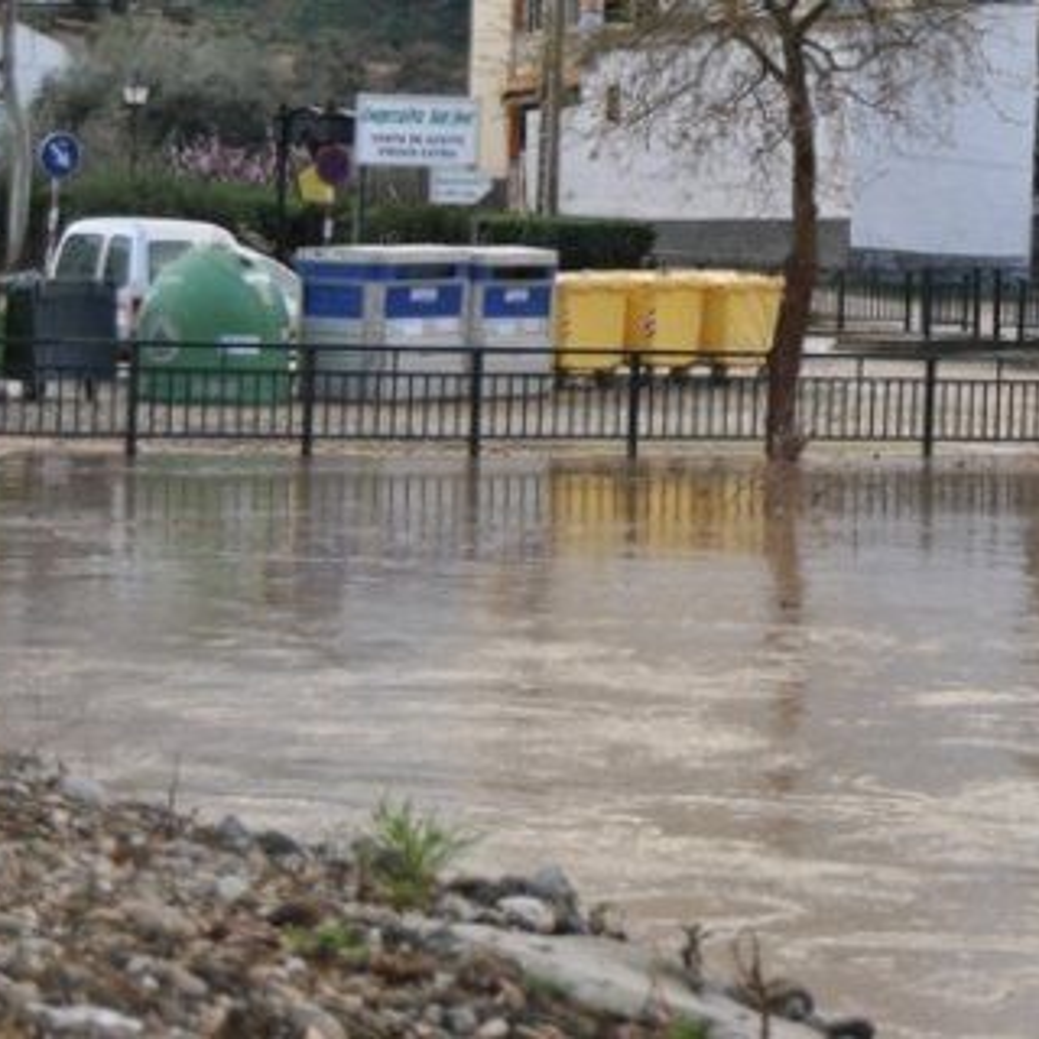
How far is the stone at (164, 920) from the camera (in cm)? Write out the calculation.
Edge pixels: (119, 907), (197, 934)
Actual size ≈ 18.6 cm
Size in pixels = √((197 - 119)² + (934 - 907)²) = 83 px
Focal length ≈ 3590 px
Depth = focal length × actual size / size in pixels = 3590 × 18.6 / 83 = 804.5 cm
